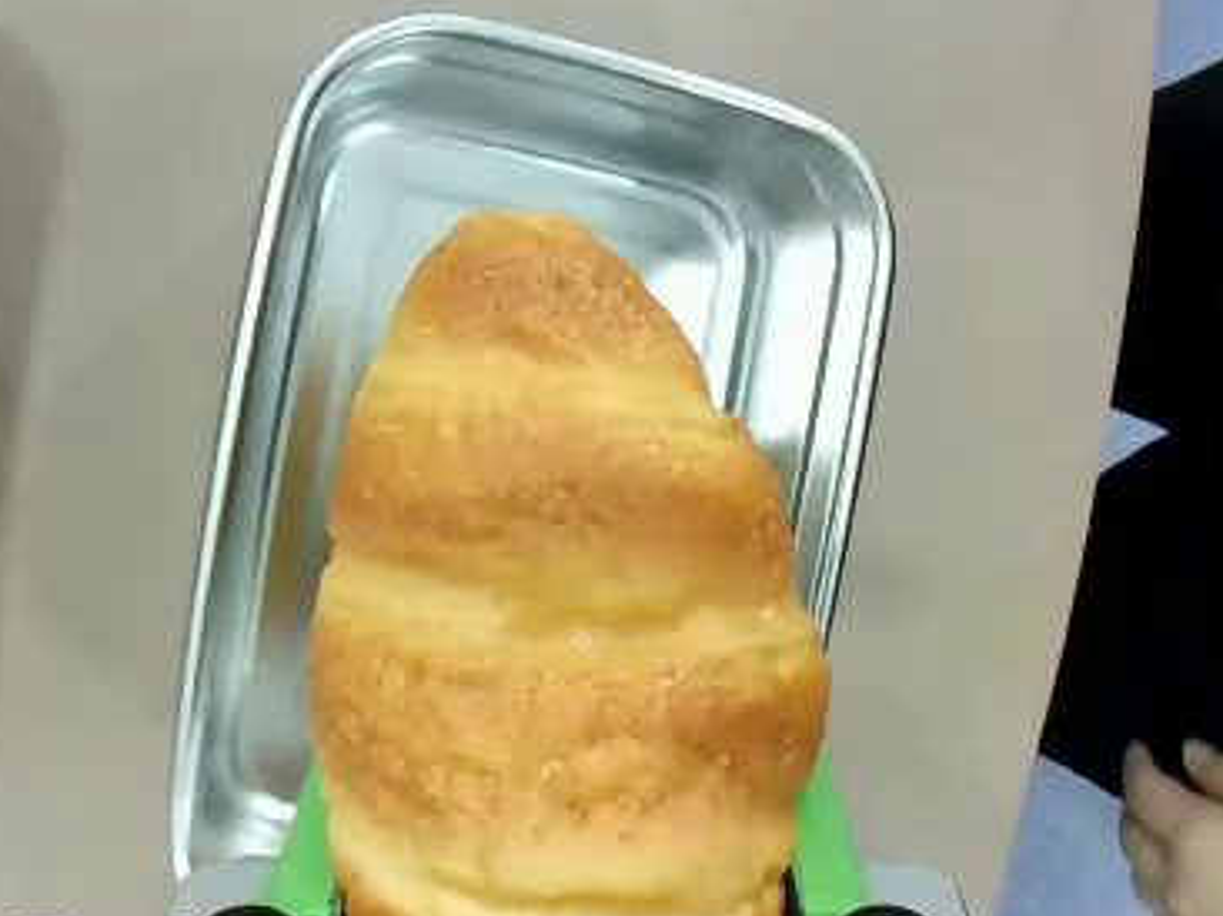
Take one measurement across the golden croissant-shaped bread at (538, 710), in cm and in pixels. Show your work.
True size ≈ 4.8 cm
Endpoints: (312, 710), (823, 710)
Apparent size = 823 - 312 = 511 px
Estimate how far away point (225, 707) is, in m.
0.247
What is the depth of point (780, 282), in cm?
27.0
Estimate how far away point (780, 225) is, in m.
0.267
